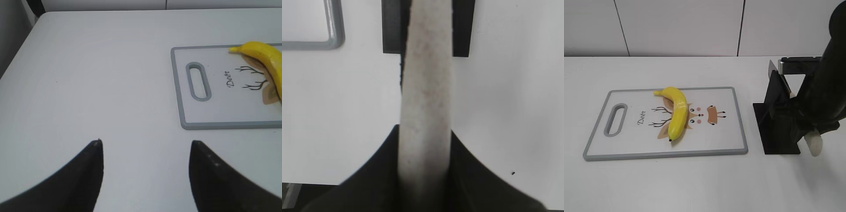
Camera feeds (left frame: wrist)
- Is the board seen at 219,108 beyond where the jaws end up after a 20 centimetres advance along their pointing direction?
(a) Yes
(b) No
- (a)
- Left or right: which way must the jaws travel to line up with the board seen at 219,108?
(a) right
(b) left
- (a)
